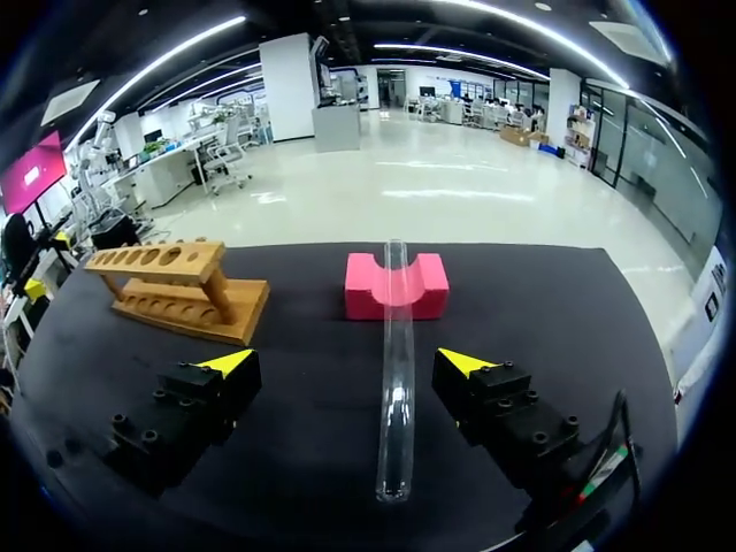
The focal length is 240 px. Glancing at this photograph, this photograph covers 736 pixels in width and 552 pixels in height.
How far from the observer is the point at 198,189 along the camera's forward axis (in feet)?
9.818

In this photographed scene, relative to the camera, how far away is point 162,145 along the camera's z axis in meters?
2.760

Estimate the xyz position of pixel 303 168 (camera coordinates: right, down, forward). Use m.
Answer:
(-0.671, -1.332, 3.018)

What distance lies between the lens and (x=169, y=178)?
276.5 cm

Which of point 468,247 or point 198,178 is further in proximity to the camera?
point 198,178

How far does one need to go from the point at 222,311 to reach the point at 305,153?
156.03 inches

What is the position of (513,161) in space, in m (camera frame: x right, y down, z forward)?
(2.666, -1.775, 3.121)

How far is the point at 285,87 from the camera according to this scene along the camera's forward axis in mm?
3680

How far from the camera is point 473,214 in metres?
1.932

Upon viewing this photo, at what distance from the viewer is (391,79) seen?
4888 mm

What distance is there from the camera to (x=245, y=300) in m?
0.206

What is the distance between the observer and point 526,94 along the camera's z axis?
3848 mm

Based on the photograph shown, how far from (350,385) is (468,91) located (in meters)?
7.230

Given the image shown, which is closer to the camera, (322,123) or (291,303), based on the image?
(291,303)

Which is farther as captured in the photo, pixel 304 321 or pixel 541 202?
pixel 541 202

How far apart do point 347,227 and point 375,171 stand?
1251 mm

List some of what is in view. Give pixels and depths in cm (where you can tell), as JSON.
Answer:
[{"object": "wooden test tube rack", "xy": [173, 288]}, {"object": "clear glass test tube", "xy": [397, 380]}, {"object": "pink block", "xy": [363, 301], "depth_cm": 18.4}]

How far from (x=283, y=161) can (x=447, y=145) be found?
2.736 metres
